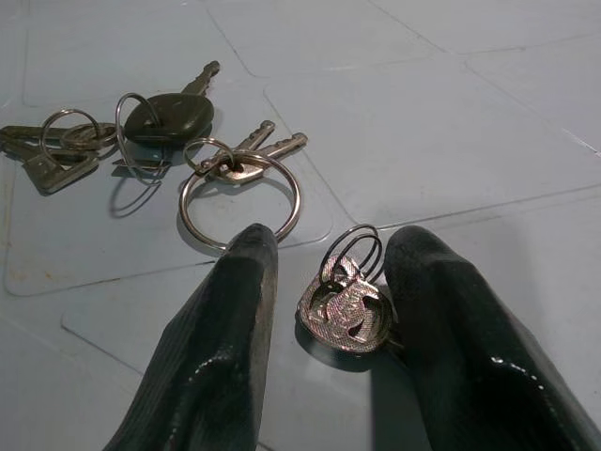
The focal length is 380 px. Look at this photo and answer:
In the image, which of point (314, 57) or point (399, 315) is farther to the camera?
point (314, 57)

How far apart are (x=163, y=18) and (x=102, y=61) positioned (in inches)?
2.33

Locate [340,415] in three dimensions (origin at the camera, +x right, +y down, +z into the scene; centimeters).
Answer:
(0.9, 4.5, 8.7)

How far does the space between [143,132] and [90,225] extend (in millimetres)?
39

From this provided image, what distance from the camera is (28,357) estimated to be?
3.79 inches

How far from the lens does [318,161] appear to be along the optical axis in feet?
0.484

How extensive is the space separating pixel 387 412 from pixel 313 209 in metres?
0.066

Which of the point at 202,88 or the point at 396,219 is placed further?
the point at 202,88

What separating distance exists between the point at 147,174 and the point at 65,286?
0.158 ft

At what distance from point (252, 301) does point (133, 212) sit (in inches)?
3.01

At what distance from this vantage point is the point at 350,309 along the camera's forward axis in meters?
0.102

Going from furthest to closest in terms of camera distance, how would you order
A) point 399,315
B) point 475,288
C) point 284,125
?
point 284,125
point 399,315
point 475,288

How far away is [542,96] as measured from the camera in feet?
0.593

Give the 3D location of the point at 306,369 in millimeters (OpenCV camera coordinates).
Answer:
(2, 37, 94)

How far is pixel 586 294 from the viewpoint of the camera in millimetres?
109

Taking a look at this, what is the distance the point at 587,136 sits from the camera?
15.9cm

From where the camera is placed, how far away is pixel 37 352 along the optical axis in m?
0.097

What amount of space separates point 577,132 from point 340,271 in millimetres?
129

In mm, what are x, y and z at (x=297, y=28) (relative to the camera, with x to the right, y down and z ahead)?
(-2, -114, 228)

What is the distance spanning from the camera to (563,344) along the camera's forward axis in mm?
98

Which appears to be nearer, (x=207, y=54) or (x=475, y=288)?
(x=475, y=288)

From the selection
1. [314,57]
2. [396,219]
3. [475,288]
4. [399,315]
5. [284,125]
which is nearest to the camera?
[475,288]

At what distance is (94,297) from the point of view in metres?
0.108
